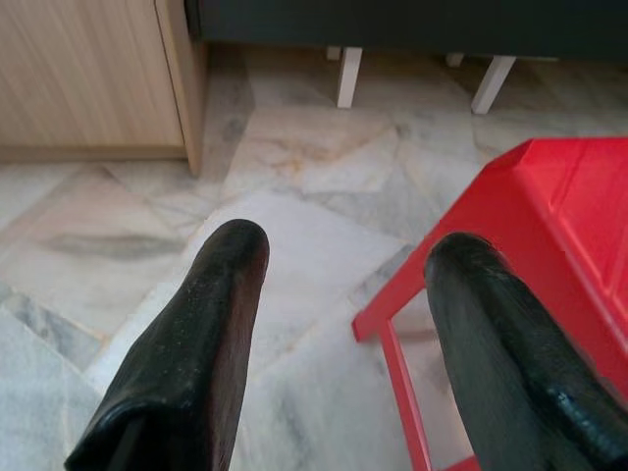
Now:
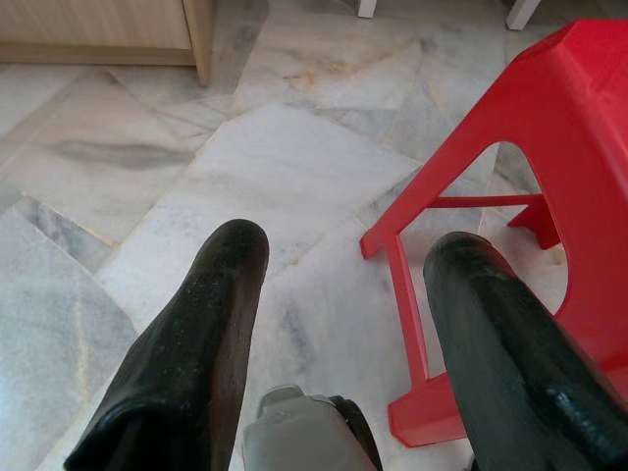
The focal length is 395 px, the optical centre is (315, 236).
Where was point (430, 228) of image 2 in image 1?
[422, 307]
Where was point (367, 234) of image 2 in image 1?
[359, 315]
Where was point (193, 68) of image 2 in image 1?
[185, 160]
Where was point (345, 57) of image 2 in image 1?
[328, 144]
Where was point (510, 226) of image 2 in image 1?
hidden
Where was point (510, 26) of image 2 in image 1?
[475, 111]
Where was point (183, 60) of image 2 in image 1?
[176, 153]
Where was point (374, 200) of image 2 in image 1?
[363, 281]
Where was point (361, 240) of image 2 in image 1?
[353, 322]
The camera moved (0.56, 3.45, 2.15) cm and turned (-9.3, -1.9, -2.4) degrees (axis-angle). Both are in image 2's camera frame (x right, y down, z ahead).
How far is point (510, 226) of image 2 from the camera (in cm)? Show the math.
Same point in image 1: hidden, so can't triangulate
Depth by eye ~ 74.1 cm
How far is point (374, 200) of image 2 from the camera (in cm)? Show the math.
Same point in image 1: (363, 281)
Lens distortion: small
Without the rotation = (363, 281) rotated by (9.3, 1.9, 2.4) degrees = (375, 219)
Shift in y = 219 - 200 = 19 px
Pixels from centre = 219 - 236 = -17 px
Depth = (focal length * move down - pixels from centre * move ahead) / shift = (395 * 3.45 - (-17) * 2.15) / 19 = (1362.75 - (-36.55)) / 19 = 1399.3 / 19 = 73.6 cm
